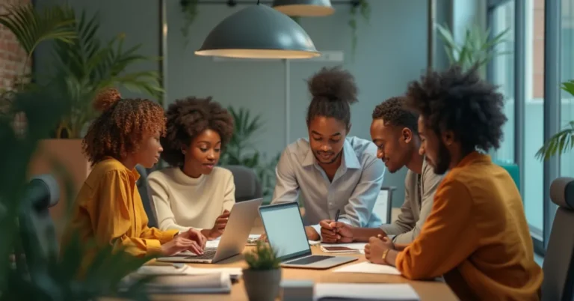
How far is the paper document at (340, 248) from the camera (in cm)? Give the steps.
Edges: (320, 248), (364, 248)
Real size ~ 16.8 cm
Size in pixels = 364 - 320 = 44 px
Focal length ~ 770 px
Depth = focal length * real size / size in pixels = 770 * 16.8 / 44 = 294.0 cm
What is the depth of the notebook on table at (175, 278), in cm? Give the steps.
Edges: (121, 279), (231, 279)
Real size ~ 28.4 cm
Size in pixels = 231 - 121 = 110 px
Depth = focal length * real size / size in pixels = 770 * 28.4 / 110 = 198.8 cm
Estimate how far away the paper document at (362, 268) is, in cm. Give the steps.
Edges: (333, 269), (400, 272)
Real size ~ 20.6 cm
Size in pixels = sqrt((400 - 333)**2 + (272 - 269)**2) = 67 px
Depth = focal length * real size / size in pixels = 770 * 20.6 / 67 = 236.7 cm
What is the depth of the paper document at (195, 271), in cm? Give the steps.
Edges: (137, 269), (241, 269)
Real size ~ 30.6 cm
Size in pixels = 241 - 137 = 104 px
Depth = focal length * real size / size in pixels = 770 * 30.6 / 104 = 226.6 cm
